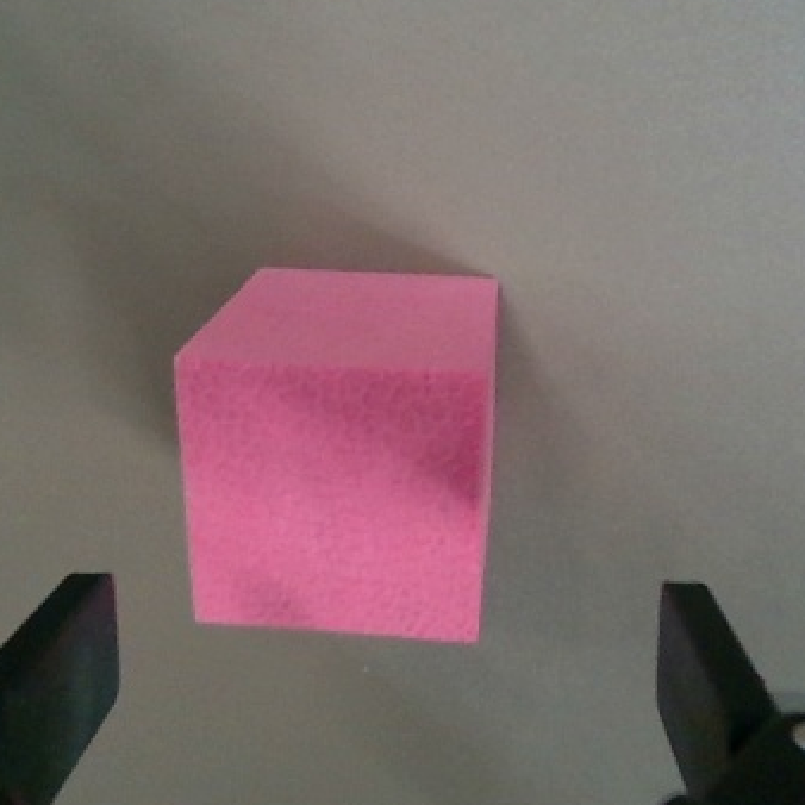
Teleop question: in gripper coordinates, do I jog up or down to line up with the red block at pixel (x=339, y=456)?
Up
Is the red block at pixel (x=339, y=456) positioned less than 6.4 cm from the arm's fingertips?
Yes
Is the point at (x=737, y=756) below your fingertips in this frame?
Yes
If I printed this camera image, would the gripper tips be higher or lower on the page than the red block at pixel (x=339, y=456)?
Lower
